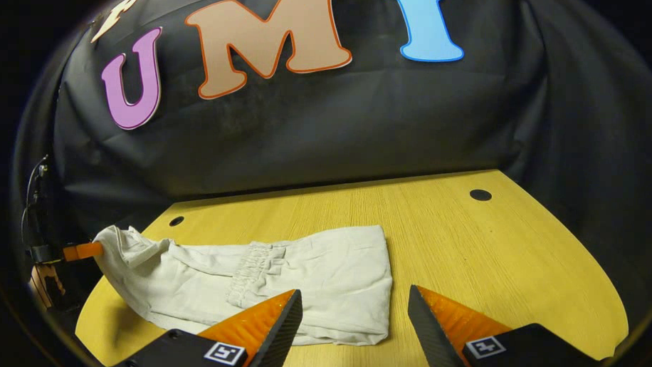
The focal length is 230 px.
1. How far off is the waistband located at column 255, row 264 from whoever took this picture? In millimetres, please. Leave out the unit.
334
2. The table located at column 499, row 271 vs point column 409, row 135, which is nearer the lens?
table located at column 499, row 271
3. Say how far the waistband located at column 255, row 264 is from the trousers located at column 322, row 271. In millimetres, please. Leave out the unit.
109
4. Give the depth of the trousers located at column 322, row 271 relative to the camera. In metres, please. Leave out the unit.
0.318
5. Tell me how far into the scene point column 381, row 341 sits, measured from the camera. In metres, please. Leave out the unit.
0.213
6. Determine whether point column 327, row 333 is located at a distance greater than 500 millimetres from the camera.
no
